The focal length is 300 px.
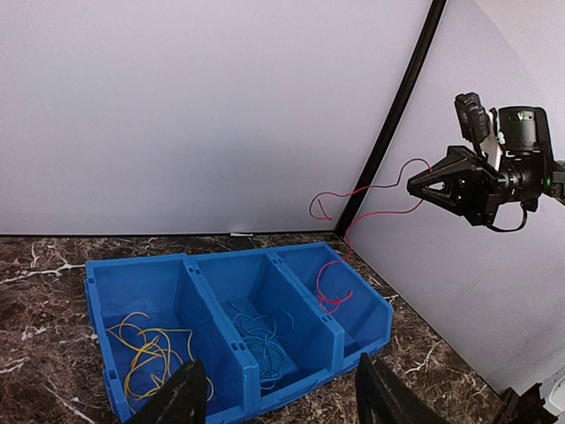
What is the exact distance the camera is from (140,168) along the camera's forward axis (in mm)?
565

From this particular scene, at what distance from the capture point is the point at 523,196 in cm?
29.8

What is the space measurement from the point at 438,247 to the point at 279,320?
0.508 m

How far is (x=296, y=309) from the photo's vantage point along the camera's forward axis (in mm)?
459

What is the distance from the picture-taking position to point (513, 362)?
521 mm

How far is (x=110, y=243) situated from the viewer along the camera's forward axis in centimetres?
55.6

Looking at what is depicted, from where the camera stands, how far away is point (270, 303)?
50.8 cm

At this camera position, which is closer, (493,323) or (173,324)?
(173,324)

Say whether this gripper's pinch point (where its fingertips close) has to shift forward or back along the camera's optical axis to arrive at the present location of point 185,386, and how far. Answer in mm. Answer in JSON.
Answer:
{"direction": "back", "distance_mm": 20}

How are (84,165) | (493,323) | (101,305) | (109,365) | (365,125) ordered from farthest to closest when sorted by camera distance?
(365,125) > (493,323) > (84,165) > (101,305) > (109,365)

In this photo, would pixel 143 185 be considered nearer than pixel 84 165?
No

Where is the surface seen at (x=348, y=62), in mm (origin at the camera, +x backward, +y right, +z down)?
(-670, 180, -372)

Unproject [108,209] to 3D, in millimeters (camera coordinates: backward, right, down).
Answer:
(-570, -350, -7)

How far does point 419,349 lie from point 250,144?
60.0 cm

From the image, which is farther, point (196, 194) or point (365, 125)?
point (365, 125)

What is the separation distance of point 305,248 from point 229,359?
0.981ft

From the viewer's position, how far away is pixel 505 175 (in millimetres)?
289

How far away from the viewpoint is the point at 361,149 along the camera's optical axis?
866 mm

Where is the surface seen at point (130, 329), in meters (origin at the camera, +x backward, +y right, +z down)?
(-0.398, -0.218, 0.175)

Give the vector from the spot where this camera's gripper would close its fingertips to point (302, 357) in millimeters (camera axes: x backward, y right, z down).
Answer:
(-352, 41, 175)

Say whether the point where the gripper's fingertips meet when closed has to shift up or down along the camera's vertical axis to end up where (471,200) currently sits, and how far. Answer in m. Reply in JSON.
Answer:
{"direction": "up", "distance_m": 0.068}

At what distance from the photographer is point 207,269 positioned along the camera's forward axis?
46.5 centimetres

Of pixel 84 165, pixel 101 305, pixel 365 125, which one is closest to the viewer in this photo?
pixel 101 305

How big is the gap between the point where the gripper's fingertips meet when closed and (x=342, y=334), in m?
0.347

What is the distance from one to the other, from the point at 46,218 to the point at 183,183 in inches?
12.28

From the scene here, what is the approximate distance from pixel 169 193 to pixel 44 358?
0.420 metres

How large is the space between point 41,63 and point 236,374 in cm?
55.7
